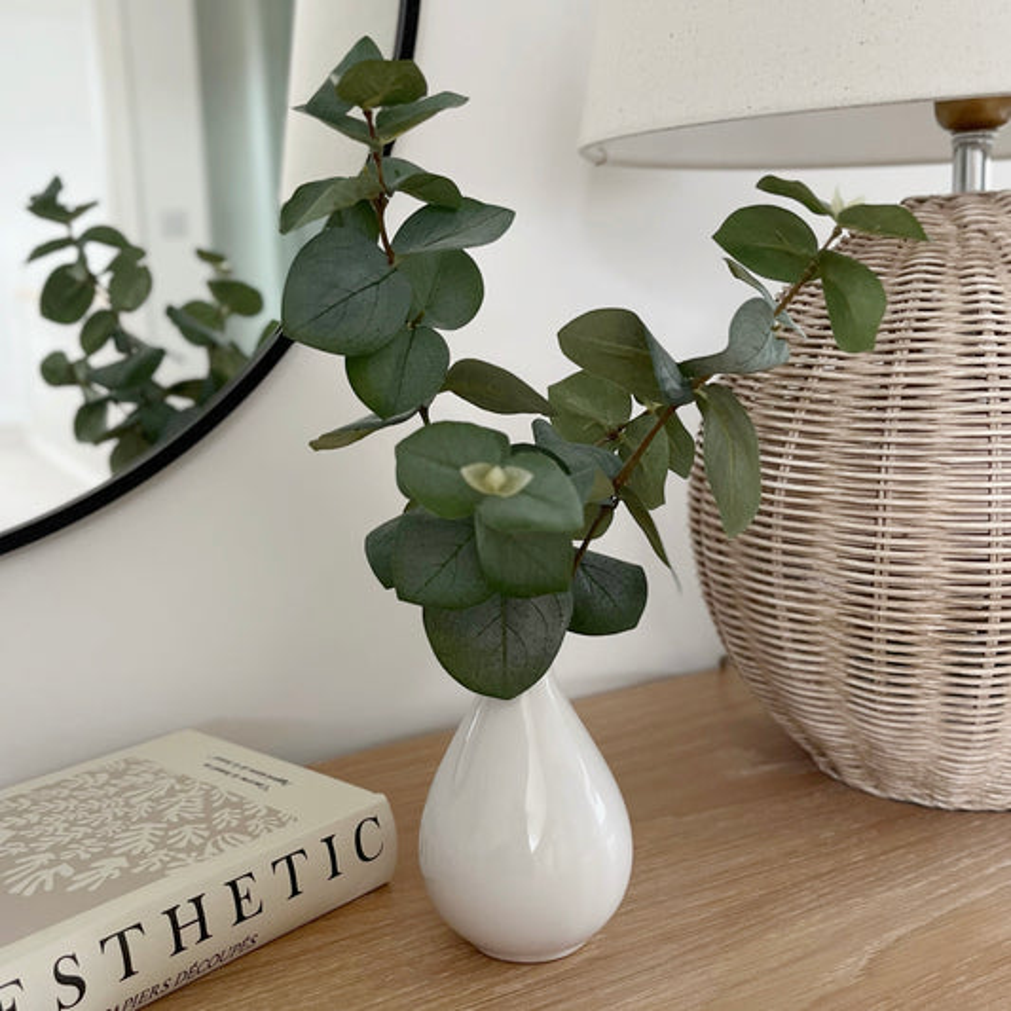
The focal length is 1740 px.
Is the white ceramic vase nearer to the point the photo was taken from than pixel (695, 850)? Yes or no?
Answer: Yes.
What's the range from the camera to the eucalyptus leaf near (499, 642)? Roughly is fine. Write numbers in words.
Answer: Seventy centimetres.
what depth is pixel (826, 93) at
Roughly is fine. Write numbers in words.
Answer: Seventy-seven centimetres.
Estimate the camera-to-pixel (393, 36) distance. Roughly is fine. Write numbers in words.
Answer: Ninety-six centimetres.
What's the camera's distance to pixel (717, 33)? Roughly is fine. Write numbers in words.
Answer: Eighty centimetres.
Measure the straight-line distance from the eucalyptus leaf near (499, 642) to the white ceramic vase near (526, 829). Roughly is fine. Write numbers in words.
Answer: Nine centimetres.
